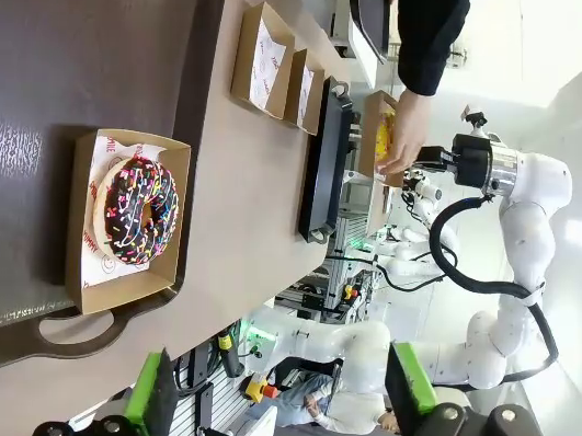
From where the camera sits, does the choc sprinkle donut lie nearer than the point at (345, 375)?
yes
How far is the brown tray located at (25, 58) from me, looking through this camera (centimeters)? Use a full sentence.
The camera is separated from the brown tray located at (25, 58) by 22 cm.
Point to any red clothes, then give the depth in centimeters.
I can't spot any red clothes.
camera to the point at (53, 52) longer than camera to the point at (294, 162)?
no
